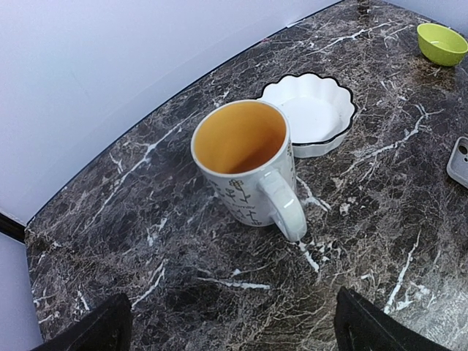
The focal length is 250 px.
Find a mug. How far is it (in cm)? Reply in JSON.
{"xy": [241, 149], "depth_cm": 26.8}
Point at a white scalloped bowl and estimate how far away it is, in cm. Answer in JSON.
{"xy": [317, 106], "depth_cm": 34.5}
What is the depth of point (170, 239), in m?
0.315
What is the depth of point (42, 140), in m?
0.387
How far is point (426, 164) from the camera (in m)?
0.258
